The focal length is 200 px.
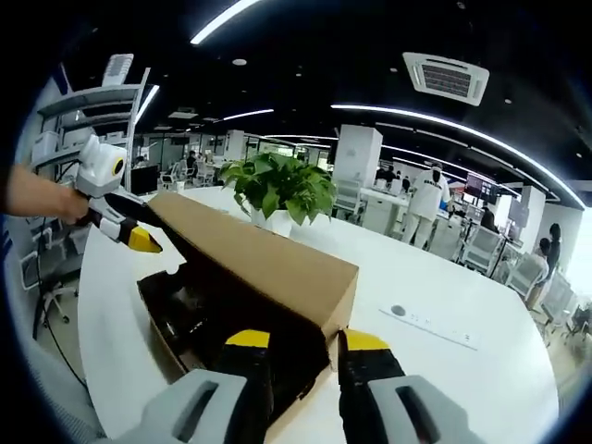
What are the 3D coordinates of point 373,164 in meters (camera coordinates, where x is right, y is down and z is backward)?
(1.956, -2.152, -5.128)

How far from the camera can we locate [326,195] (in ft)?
1.99

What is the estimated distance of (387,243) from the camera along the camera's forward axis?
0.86 metres

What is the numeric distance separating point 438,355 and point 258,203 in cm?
61.6

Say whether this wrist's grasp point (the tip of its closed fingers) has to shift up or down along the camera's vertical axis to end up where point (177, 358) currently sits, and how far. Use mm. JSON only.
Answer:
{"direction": "down", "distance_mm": 77}

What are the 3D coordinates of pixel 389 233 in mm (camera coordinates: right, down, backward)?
(1472, -86, -3195)

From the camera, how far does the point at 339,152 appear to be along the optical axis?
5.23m

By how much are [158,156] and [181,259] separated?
6654 millimetres

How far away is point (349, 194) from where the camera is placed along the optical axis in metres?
3.22

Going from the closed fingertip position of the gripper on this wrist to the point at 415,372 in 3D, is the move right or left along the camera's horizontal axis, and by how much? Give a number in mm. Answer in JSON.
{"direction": "right", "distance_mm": 184}

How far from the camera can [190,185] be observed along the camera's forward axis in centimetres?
452.6

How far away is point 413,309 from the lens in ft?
1.38

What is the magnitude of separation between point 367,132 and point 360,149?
560 millimetres

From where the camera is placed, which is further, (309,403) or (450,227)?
(450,227)

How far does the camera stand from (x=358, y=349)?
0.08 m

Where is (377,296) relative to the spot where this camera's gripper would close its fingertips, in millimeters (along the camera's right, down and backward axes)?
(174, 93, -335)

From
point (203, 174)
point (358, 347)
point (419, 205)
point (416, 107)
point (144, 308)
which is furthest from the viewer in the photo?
point (203, 174)

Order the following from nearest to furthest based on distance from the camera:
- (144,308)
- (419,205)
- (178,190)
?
(144,308) < (178,190) < (419,205)

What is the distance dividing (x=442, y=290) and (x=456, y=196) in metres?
6.15

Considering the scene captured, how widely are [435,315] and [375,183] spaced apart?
18.267 feet

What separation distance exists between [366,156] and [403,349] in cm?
546.3

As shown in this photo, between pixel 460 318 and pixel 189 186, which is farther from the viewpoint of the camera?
pixel 189 186

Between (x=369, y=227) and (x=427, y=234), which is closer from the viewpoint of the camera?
(x=427, y=234)

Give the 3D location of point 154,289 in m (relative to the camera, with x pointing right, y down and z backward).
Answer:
(-0.252, 0.085, -0.248)

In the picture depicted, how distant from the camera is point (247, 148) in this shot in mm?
5902

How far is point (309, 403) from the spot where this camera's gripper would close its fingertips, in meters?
0.18

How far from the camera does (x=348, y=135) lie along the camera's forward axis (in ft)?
16.37
